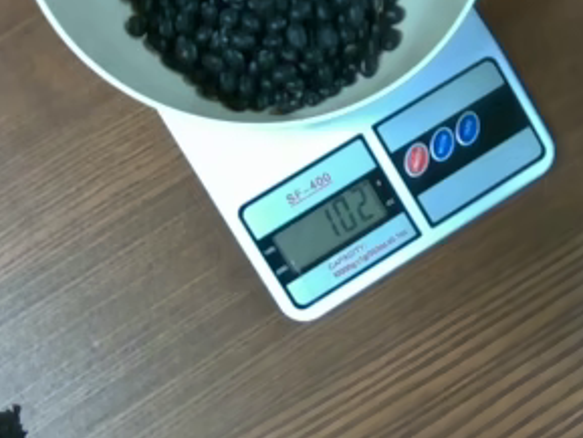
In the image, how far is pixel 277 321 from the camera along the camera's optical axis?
1.048 ft

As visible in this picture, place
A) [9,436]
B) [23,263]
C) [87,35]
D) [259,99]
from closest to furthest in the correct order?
[9,436], [87,35], [259,99], [23,263]

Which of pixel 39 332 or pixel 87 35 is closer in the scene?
pixel 87 35

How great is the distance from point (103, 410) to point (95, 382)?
1.4 cm

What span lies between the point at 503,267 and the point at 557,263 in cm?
2.8

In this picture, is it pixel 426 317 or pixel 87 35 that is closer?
pixel 87 35

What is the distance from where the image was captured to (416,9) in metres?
0.27

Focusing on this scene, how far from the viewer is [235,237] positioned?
323mm

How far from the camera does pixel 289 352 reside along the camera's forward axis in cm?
31.8

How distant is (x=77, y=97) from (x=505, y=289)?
0.756 ft

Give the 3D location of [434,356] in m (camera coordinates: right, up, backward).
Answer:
(0.071, -0.067, -0.317)

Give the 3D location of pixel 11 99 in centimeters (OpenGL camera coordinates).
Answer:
(-13.5, 5.8, -33.0)

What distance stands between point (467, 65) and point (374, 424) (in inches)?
7.00

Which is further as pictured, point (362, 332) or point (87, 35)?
point (362, 332)

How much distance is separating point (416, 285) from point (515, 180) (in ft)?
0.23

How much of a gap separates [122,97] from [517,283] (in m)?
0.22

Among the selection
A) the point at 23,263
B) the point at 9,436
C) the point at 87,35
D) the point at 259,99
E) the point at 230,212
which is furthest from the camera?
the point at 23,263

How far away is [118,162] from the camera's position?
32.6 centimetres

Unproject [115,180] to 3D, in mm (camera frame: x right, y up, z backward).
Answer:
(-84, 19, -326)

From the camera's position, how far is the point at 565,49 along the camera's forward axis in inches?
12.88

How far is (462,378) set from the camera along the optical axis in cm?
31.6

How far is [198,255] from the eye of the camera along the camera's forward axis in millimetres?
322

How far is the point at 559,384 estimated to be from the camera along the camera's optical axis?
31.5cm
